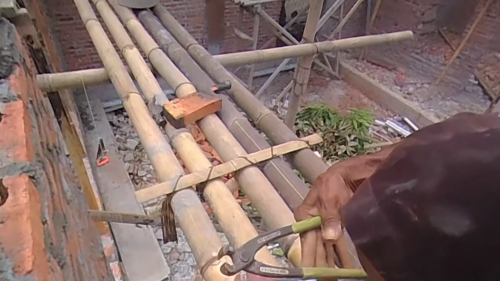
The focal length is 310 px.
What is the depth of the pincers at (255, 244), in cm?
39.1
